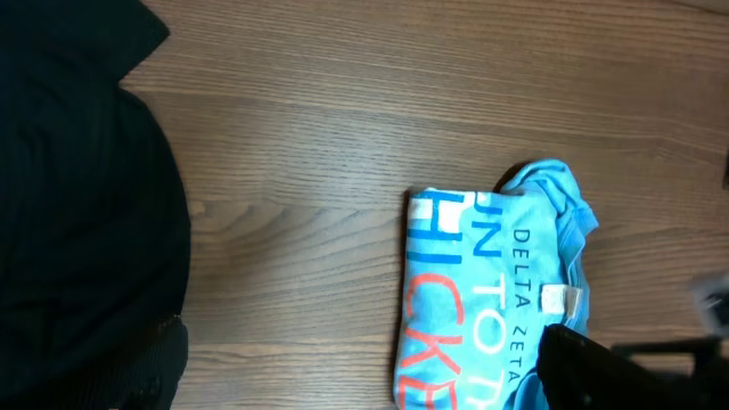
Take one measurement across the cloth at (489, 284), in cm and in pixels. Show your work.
Actual size ≈ 17.6 cm
Opposite edges: (405, 278), (588, 293)
Apparent size = √((588 - 405)² + (293 - 278)²) = 184 px
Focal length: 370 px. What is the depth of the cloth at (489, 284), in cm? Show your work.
Distance = focal length · actual size / apparent size = 370 · 17.6 / 184 = 35.4 cm
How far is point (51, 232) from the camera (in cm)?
27.2
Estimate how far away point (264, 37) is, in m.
0.312
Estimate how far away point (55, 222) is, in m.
0.272
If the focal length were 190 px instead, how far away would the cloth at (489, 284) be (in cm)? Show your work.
Distance = focal length · actual size / apparent size = 190 · 17.6 / 184 = 18.2 cm
